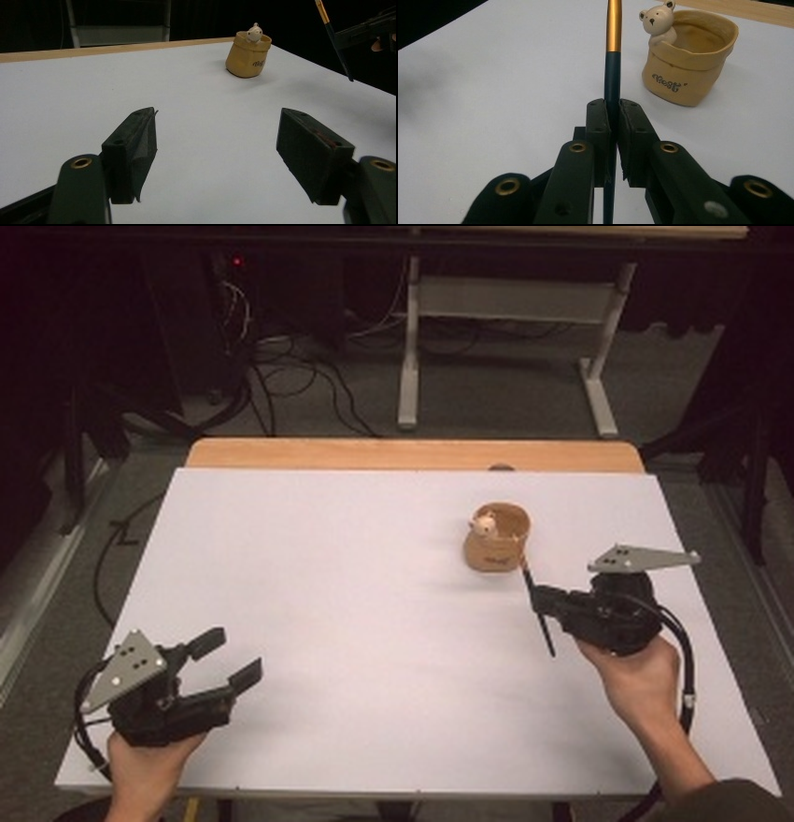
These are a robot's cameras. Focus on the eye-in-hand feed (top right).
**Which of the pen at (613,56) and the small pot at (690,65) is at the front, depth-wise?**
The pen is nearer the lens.

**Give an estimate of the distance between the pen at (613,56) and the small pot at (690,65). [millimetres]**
I'd say 128 millimetres.

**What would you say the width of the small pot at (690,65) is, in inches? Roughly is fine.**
Probably around 3 inches.

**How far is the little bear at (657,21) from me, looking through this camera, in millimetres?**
It's roughly 179 millimetres from the lens.

